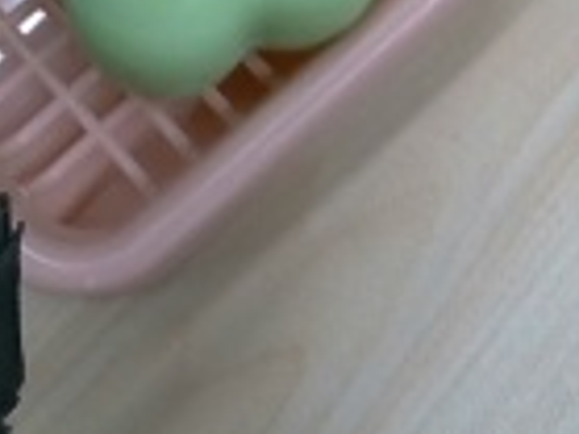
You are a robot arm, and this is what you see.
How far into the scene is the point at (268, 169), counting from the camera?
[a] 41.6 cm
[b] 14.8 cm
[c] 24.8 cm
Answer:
[b]
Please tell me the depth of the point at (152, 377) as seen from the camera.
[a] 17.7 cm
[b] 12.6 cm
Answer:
[a]
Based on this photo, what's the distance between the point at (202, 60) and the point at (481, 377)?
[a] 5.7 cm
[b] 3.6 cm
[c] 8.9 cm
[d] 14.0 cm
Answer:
[c]
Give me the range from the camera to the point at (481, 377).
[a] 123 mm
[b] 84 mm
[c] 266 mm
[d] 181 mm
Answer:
[d]
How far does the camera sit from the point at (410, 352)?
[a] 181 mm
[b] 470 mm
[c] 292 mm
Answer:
[a]
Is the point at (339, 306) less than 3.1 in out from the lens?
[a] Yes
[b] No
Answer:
[b]
